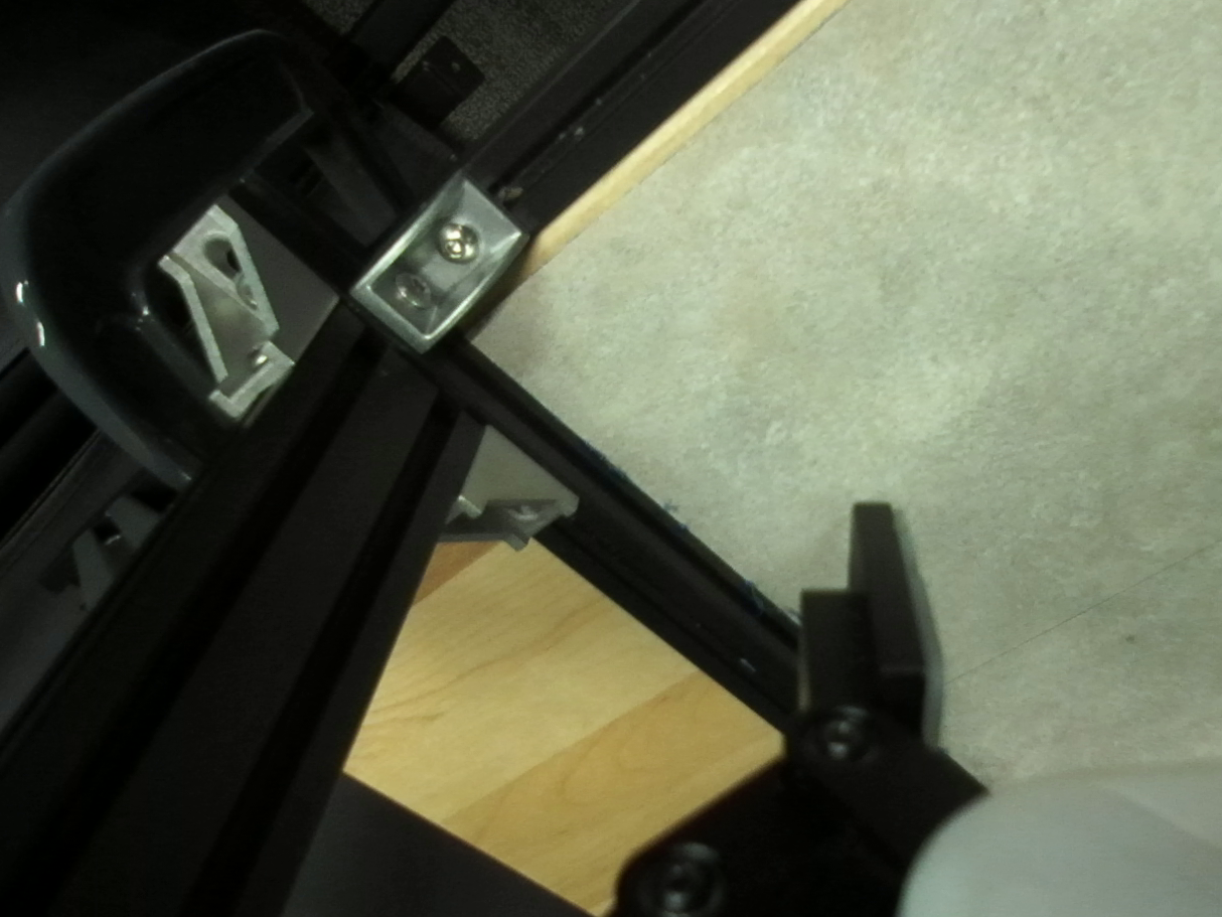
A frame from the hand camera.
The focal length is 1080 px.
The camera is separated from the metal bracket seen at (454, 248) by 0.23 meters.
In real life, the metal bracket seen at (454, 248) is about 0.03 meters long.
